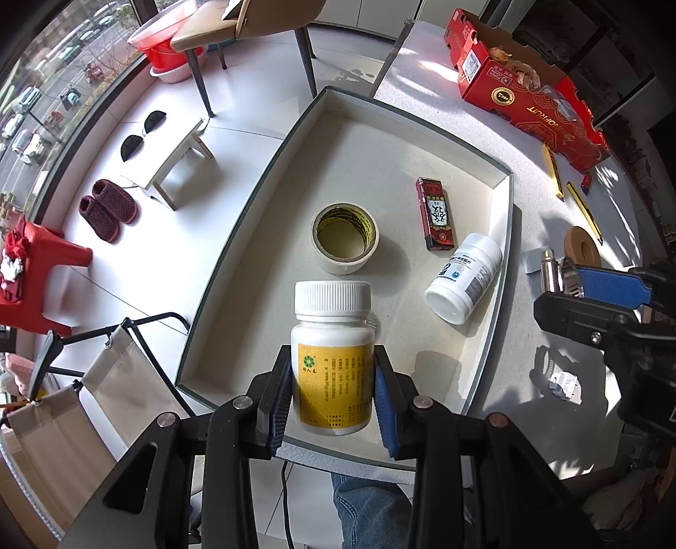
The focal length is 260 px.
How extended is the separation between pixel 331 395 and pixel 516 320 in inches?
8.87

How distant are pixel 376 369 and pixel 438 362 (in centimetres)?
12.2

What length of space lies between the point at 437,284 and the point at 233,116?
103.5cm

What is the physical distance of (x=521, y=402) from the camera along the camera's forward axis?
0.662ft

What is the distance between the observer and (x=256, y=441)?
0.07m

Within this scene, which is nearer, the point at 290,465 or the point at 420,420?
the point at 420,420

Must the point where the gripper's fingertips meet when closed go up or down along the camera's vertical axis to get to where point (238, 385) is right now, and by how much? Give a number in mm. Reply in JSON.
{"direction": "down", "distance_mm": 39}

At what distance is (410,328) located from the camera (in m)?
0.20

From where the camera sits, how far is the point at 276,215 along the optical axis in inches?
7.88

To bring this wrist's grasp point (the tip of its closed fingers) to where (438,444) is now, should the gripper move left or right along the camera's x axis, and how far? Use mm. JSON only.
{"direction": "right", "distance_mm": 30}

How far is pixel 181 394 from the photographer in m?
0.66

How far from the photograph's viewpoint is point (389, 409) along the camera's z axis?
7.6cm

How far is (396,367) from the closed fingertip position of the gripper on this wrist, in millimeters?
84

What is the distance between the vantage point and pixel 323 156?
212 millimetres

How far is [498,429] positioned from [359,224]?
0.541ft

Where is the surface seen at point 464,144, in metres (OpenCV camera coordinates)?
(0.128, -0.138, 0.197)

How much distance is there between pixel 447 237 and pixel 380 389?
0.16 m

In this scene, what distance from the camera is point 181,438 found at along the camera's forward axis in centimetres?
6.1

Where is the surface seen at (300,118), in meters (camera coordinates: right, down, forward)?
(-0.026, -0.141, 0.183)

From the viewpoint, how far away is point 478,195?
0.739 feet

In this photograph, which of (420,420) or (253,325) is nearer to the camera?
(420,420)

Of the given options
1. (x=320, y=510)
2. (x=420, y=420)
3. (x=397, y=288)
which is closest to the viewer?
(x=420, y=420)

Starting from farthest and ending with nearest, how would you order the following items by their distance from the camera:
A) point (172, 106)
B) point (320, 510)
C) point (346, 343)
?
point (172, 106) → point (320, 510) → point (346, 343)

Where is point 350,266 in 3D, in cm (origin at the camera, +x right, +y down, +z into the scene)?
(1.2, -1.4, 17.1)

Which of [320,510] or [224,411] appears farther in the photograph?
[320,510]

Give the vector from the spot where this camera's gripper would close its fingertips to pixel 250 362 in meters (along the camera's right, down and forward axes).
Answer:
(-0.060, 0.021, 0.052)

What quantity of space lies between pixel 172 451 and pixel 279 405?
0.130 ft
